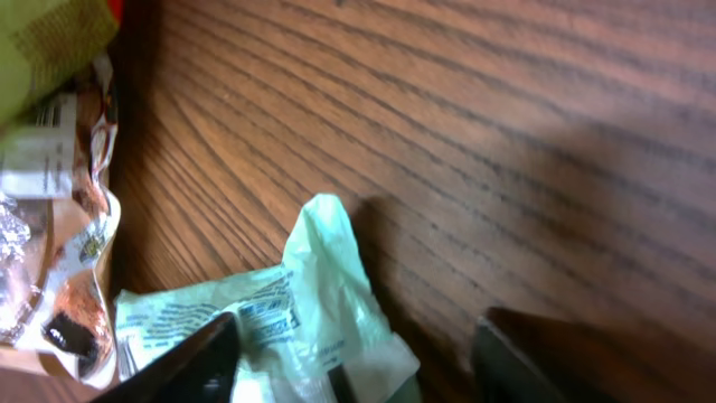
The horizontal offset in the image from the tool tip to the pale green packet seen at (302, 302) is 13 mm to the left.
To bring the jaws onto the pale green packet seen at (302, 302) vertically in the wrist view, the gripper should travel 8 mm up.
